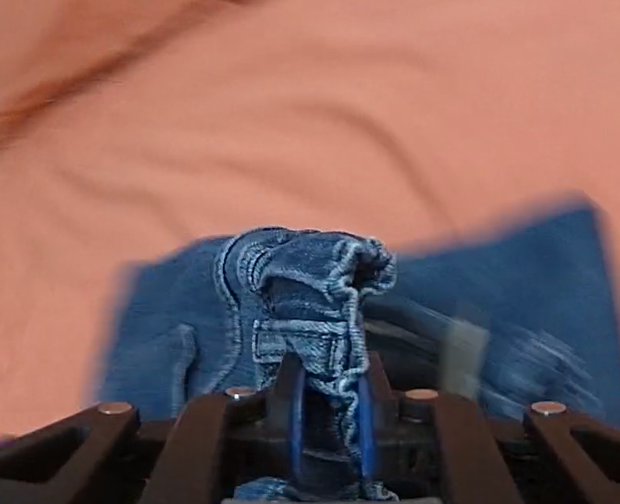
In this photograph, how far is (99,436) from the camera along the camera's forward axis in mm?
79

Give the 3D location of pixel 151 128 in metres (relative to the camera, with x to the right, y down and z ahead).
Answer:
(-0.170, -0.131, 0.593)

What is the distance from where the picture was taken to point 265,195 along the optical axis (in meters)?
0.43

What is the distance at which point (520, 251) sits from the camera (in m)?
0.27

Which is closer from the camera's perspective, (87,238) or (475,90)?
(475,90)

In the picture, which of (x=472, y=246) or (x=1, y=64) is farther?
(x=1, y=64)

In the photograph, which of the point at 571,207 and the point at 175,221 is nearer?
the point at 571,207

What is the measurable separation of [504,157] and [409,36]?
6.17 inches

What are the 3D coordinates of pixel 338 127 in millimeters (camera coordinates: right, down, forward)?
(21, -91, 418)

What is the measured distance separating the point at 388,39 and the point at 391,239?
0.19 metres

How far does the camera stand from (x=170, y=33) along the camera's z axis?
2.256ft

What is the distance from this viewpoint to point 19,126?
2.814 ft

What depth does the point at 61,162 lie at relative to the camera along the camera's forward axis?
0.70 metres

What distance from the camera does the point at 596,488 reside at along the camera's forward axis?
0.205 feet

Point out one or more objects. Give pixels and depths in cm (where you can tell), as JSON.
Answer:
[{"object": "bunched waistband", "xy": [317, 280]}, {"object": "jeans", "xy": [535, 264], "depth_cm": 26.4}]

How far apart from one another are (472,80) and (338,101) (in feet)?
0.36

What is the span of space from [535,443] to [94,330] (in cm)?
45.0

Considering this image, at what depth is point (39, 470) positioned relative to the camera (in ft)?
0.24
